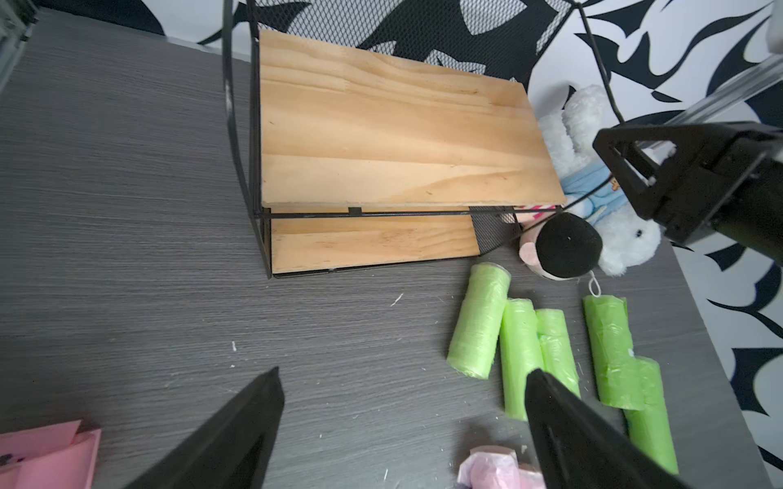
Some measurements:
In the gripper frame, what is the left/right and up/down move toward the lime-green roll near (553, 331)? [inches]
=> Go 8.3 in to the right and 7.6 in down.
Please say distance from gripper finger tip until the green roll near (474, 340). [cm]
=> The green roll near (474, 340) is 26.9 cm away.
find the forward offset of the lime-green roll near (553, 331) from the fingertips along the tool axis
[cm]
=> Approx. 21.7 cm.
